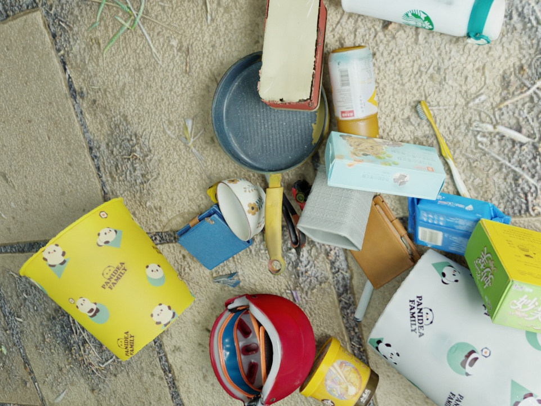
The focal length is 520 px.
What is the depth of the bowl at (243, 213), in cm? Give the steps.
Edge pixels: (241, 179), (241, 239)
Actual size ≈ 10.8 cm
Apparent size = 239 − 179 = 60 px
Depth = focal length × actual size / apparent size = 520 × 10.8 / 60 = 93.6 cm
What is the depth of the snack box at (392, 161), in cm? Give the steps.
Edge pixels: (324, 157), (446, 175)
Actual size ≈ 18.4 cm
Apparent size = √((446 − 324)² + (175 − 157)²) = 123 px
Depth = focal length × actual size / apparent size = 520 × 18.4 / 123 = 77.8 cm
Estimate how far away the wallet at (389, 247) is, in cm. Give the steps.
Edge pixels: (372, 200), (414, 264)
Actual size ≈ 13.0 cm
Apparent size = √((414 − 372)² + (264 − 200)²) = 77 px
Depth = focal length × actual size / apparent size = 520 × 13.0 / 77 = 87.8 cm
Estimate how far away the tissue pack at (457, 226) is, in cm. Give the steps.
Edge pixels: (407, 200), (510, 222)
Actual size ≈ 16.5 cm
Apparent size = √((510 − 407)² + (222 − 200)²) = 105 px
Depth = focal length × actual size / apparent size = 520 × 16.5 / 105 = 81.7 cm
